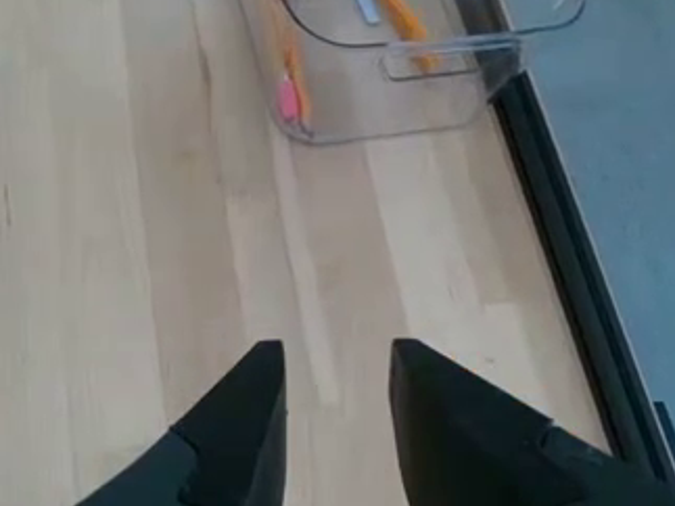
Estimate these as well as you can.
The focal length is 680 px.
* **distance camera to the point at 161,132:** 16.2 inches
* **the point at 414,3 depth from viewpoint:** 19.6 inches
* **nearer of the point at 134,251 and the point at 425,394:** The point at 425,394
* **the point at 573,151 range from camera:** 61.4 inches
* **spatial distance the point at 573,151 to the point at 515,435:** 62.5 inches
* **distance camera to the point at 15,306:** 13.8 inches
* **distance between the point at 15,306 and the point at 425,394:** 12.4 inches
